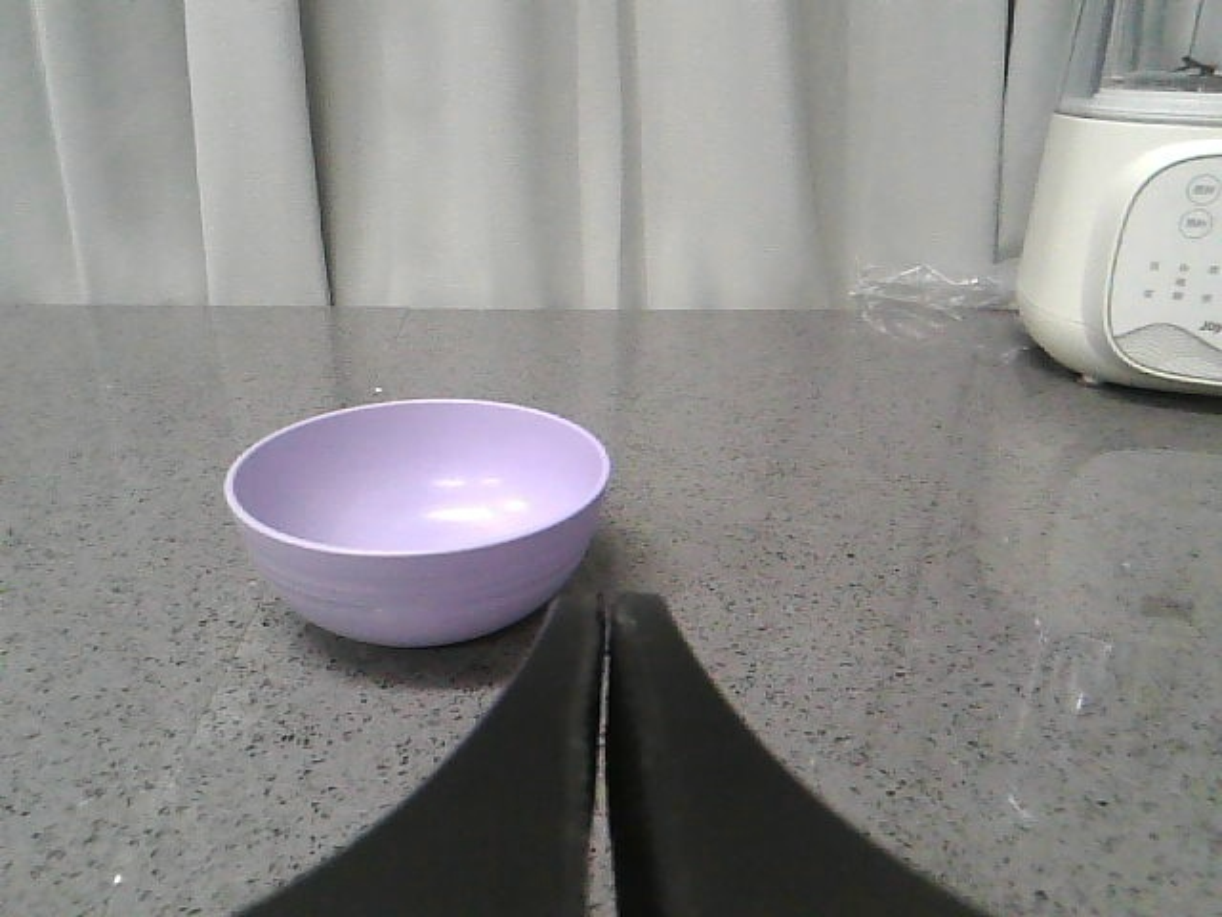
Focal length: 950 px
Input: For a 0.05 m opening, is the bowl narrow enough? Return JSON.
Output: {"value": false}
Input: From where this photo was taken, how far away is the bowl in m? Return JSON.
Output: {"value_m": 0.390}
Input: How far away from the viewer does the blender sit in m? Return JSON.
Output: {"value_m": 0.550}
